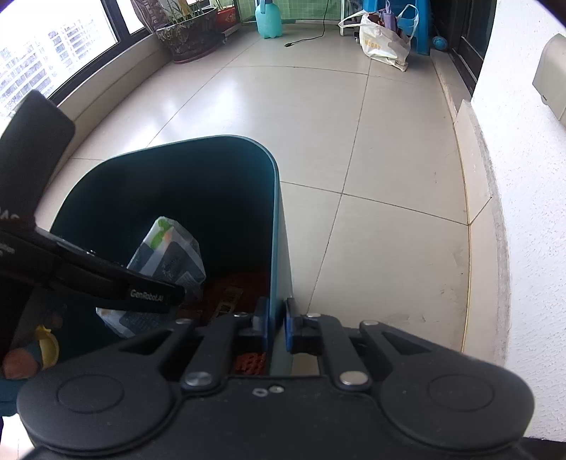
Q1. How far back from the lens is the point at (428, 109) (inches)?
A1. approximately 24.3 inches

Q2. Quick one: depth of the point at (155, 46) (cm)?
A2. approximately 94.8 centimetres

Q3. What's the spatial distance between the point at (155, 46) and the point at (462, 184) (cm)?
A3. approximately 140.8 centimetres

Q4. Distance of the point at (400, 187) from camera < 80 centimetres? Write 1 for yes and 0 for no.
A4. 1

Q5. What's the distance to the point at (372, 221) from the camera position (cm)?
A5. approximately 46.3 centimetres

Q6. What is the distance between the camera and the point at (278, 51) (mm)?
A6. approximately 914 millimetres

